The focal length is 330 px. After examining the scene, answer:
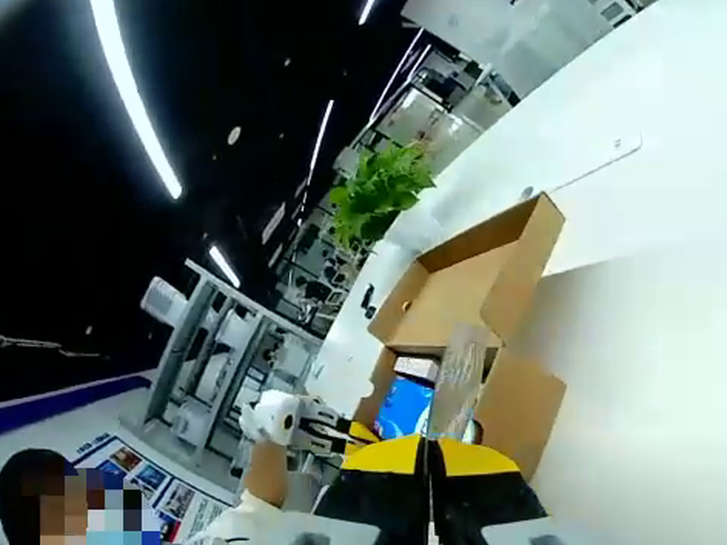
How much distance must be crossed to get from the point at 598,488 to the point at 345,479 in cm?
21.8

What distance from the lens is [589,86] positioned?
0.487 metres

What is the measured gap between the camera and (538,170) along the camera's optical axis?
0.535 m

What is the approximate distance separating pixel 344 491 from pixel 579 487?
225 millimetres

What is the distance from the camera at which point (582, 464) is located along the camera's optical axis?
0.179 meters

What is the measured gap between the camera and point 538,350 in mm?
312

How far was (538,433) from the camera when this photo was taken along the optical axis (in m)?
0.228

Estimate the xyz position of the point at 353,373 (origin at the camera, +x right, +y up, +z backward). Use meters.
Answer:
(-0.036, -0.308, -0.966)

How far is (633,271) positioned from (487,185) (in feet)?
1.917

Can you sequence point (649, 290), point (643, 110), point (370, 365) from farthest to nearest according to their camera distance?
point (370, 365)
point (643, 110)
point (649, 290)

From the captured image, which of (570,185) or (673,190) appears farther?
(570,185)

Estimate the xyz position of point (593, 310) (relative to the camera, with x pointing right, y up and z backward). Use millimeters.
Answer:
(227, -35, -262)

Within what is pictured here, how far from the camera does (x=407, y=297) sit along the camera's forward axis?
51.3 centimetres

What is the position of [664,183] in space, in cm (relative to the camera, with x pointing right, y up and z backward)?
(31.5, 10.5, -22.6)

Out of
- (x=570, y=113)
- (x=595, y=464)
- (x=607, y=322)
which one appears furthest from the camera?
(x=570, y=113)

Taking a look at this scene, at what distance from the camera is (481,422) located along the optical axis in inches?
8.55

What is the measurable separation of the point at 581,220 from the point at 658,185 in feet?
0.399

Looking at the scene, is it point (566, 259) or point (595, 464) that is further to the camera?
point (566, 259)

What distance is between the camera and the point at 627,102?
0.339 metres

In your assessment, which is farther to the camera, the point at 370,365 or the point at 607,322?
the point at 370,365

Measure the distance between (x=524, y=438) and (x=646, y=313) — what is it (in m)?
0.154

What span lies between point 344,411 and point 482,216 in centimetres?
63.6

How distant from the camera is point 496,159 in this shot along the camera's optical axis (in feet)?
2.657
